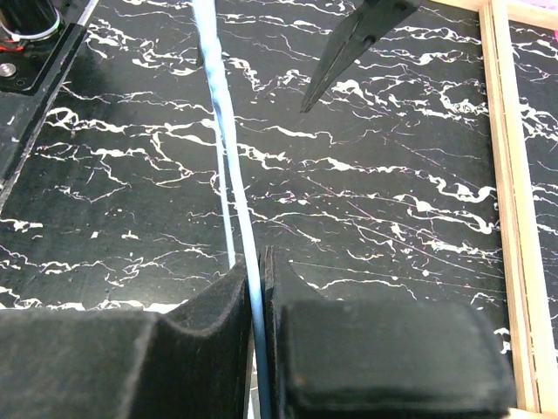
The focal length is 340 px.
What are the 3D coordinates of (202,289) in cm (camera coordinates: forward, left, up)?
(9.2, 2.1, -2.0)

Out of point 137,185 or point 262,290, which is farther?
point 137,185

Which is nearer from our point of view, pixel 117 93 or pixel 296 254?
pixel 296 254

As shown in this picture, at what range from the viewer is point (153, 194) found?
369mm

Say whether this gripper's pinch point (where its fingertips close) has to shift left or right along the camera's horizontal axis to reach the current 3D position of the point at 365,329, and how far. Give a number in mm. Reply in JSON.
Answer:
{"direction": "right", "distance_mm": 16}

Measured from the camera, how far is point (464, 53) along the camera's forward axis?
51.8 centimetres

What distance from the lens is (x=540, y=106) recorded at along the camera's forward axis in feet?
1.615

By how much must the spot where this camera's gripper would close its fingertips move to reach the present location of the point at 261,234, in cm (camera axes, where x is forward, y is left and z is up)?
(21.5, 1.2, -0.6)

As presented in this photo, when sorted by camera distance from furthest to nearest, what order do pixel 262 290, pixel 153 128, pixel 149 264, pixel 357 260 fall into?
1. pixel 153 128
2. pixel 357 260
3. pixel 149 264
4. pixel 262 290

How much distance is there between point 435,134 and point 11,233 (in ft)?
1.632

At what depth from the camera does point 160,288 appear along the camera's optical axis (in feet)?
1.085

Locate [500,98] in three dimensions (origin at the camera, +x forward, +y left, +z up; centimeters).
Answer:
(45.3, -29.4, 15.3)

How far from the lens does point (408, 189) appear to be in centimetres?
40.8

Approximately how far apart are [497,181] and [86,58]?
0.537 metres

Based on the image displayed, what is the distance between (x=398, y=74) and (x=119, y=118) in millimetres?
376

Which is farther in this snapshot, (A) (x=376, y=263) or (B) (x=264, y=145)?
(B) (x=264, y=145)

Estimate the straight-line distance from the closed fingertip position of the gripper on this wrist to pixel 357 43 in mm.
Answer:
175

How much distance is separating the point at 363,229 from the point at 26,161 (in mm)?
374

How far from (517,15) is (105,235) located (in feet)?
2.290

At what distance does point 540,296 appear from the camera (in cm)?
32.8

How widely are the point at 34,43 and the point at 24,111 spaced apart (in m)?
0.098

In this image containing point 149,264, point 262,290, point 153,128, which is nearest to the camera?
point 262,290

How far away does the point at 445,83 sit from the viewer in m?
0.488

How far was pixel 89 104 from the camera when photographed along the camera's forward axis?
404 mm

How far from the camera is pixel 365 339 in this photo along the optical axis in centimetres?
3.2

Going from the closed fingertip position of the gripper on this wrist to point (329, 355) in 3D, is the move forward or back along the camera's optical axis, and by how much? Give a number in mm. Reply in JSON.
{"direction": "back", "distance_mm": 114}

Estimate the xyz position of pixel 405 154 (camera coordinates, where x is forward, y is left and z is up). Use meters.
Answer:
(0.429, -0.158, 0.072)
